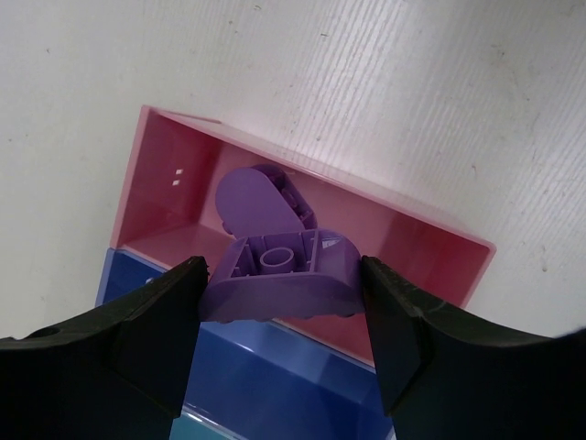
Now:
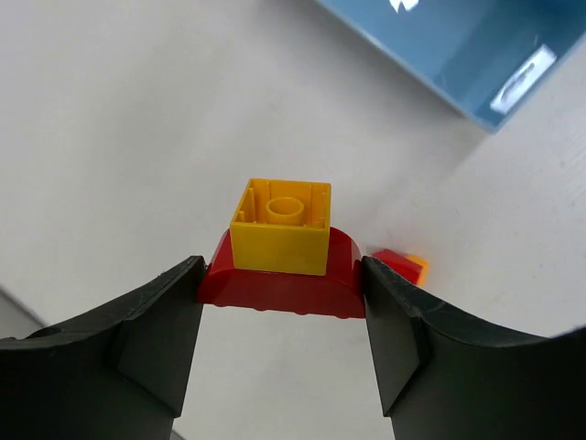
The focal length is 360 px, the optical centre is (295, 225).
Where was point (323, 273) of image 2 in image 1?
moved
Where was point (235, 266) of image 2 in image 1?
moved
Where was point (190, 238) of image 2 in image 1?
out of view
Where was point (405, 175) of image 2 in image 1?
out of view
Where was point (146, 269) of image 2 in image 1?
out of view
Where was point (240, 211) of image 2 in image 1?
moved
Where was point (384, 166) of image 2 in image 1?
out of view
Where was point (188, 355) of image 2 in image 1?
on the gripper
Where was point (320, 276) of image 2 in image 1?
moved
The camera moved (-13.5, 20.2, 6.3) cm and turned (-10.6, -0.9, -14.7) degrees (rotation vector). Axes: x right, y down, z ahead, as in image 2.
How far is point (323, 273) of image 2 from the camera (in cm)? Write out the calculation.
Match in image 1: it moved, so can't triangulate
Estimated depth ≈ 12.1 cm
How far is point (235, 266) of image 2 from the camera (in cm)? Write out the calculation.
Match in image 1: it moved, so can't triangulate
Estimated depth ≈ 12.6 cm
